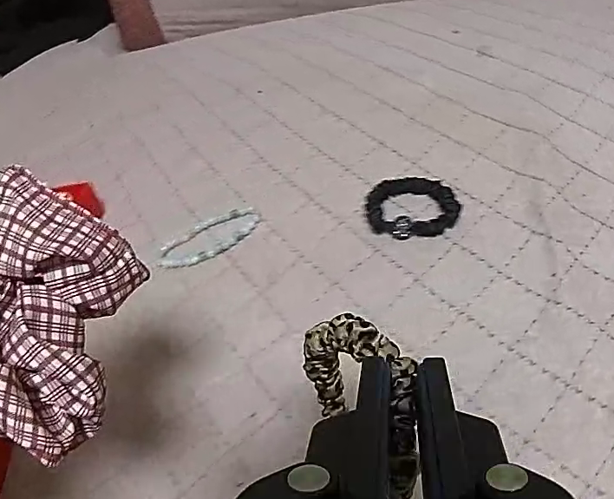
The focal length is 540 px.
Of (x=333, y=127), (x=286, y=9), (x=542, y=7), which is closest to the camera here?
(x=333, y=127)

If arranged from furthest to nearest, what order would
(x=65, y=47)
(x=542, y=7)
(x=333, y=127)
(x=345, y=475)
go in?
(x=65, y=47) → (x=542, y=7) → (x=333, y=127) → (x=345, y=475)

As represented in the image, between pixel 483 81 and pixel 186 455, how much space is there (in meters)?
0.346

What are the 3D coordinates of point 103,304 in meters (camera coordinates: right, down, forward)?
(-0.067, 0.018, 0.166)

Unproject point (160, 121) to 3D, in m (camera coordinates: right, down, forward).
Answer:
(-0.144, -0.120, 0.491)

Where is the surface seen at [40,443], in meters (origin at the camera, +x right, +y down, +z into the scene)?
(-0.081, 0.056, 0.136)

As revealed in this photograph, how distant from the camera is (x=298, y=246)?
0.333m

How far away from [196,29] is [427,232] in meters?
0.500

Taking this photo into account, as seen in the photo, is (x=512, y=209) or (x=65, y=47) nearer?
(x=512, y=209)

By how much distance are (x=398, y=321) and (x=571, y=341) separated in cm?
9.0

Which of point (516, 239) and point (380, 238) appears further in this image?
point (380, 238)

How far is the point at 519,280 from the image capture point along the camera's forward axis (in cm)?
26.8

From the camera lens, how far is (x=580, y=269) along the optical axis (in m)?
0.259

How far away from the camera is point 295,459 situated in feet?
0.779

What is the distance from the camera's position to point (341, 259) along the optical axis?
0.317 metres

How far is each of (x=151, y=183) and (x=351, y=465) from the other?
1.238 ft

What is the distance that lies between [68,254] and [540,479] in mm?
144

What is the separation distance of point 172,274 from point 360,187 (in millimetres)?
139

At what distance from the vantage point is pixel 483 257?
28.6 cm

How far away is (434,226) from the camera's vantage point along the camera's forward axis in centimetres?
31.2

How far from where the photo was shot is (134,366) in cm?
30.2

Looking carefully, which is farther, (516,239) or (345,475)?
(516,239)

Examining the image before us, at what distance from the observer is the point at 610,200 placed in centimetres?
28.3
